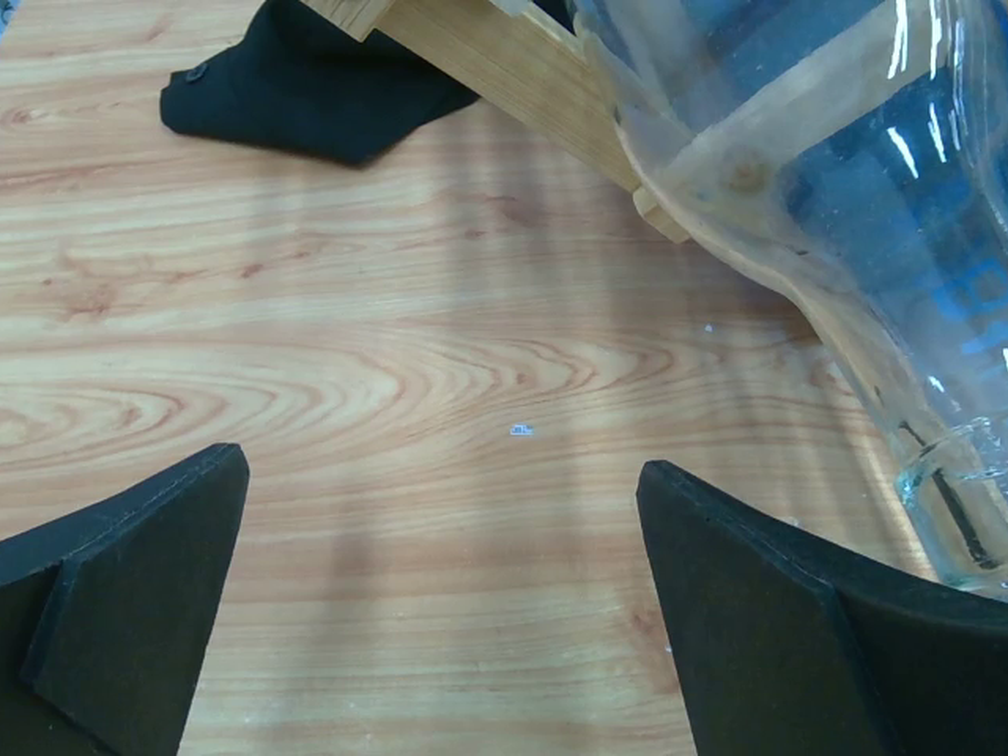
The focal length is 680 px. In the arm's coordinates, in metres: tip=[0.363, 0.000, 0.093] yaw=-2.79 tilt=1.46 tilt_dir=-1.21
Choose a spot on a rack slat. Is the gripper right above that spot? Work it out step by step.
Rack slat: pixel (522, 71)
Spot straight below the gripper: (467, 582)
Error right in the image ≈ 0.021 m
Error up in the image ≈ 0.068 m
Image right, in the arm's axes = (cos(yaw), sin(yaw)) = (cos(-2.79), sin(-2.79)) = (-0.939, -0.344)
Image up, in the arm's axes = (-sin(yaw), cos(yaw)) = (0.344, -0.939)
Move = error right × image right + error up × image up = 0.021 × (-0.939, -0.344) + 0.068 × (0.344, -0.939) = (0.004, -0.071) m
Target = tip + move = (0.363, 0.000) + (0.004, -0.071) = (0.367, -0.071) m
Length of the move = √(0.004² + (-0.071)²) = 0.071 m
Lined up (within 0.02 m)? 0.071 ≥ 0.02, so no
